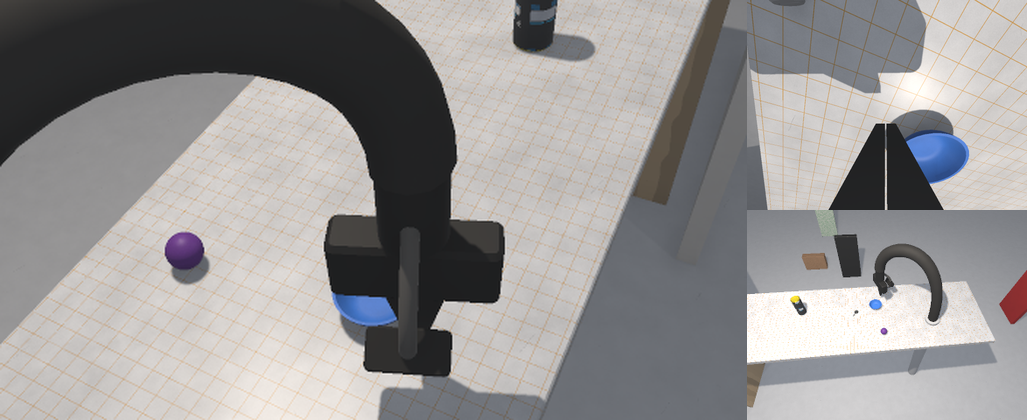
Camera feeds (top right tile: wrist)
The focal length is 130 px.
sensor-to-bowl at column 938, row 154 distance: 16 centimetres.
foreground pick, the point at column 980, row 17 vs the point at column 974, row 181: The point at column 980, row 17.
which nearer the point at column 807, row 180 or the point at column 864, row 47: The point at column 864, row 47.
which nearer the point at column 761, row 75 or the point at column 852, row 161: The point at column 761, row 75.
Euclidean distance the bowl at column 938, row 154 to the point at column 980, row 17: 14 centimetres.
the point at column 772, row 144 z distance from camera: 15 centimetres.
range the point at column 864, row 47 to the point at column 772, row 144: 16 centimetres.
